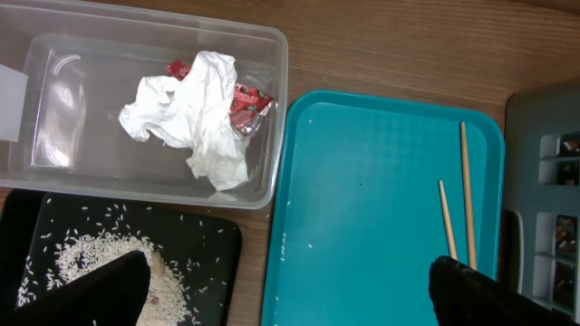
> gripper to the chopstick @ [441, 186]: go left or go right?
right
> How far is the teal tray @ [372, 149] from my fingertips?
0.331 metres
> The chopstick @ [441, 186]: still ahead of the fingertips after they advance 0.5 metres in the direction they face? True or false?
false
